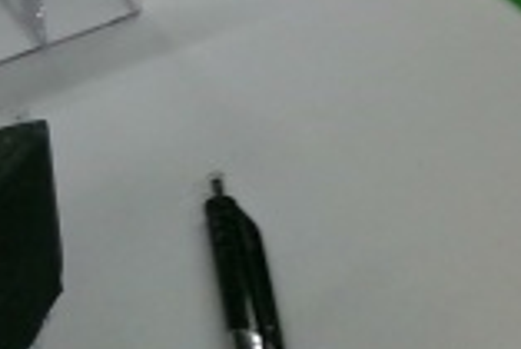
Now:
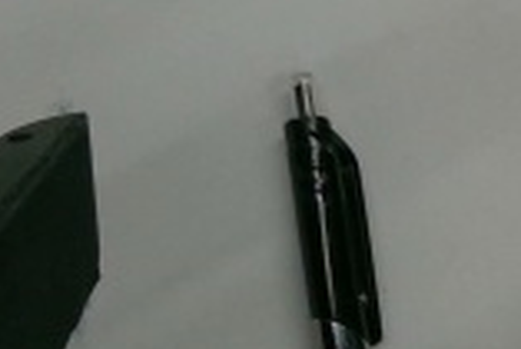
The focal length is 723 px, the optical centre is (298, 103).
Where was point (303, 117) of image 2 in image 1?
[216, 198]
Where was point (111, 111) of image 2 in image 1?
[74, 204]
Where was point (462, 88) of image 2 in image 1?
[339, 183]
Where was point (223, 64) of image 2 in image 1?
[159, 173]
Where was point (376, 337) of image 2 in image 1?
out of view
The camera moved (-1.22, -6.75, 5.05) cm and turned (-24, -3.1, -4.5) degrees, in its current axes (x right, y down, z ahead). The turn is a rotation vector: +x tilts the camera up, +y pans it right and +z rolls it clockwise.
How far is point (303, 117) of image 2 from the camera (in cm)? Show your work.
Match in image 1: (216, 198)
Lens distortion: small
Without the rotation = (216, 198) rotated by (24, 3.1, 4.5) degrees = (259, -116)
Shift in y = -116 - 117 = -233 px
Pixels from centre = -116 - 103 = -219 px
Depth = (focal length · move down - pixels from centre · move ahead) / shift = (723 · (-6.75) - (-219) · 5.05) / (-233) = (-4880.25 - (-1105.95)) / (-233) = -3774.3 / (-233) = 16.2 cm
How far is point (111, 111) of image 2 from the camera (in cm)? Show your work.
Match in image 1: (74, 204)
Lens distortion: small
Without the rotation = (74, 204) rotated by (24, 3.1, 4.5) degrees = (114, -121)
Shift in y = -121 - 111 = -232 px
Pixels from centre = -121 - 103 = -224 px
Depth = (focal length · move down - pixels from centre · move ahead) / shift = (723 · (-6.75) - (-224) · 5.05) / (-232) = (-4880.25 - (-1131.2)) / (-232) = -3749.05 / (-232) = 16.2 cm
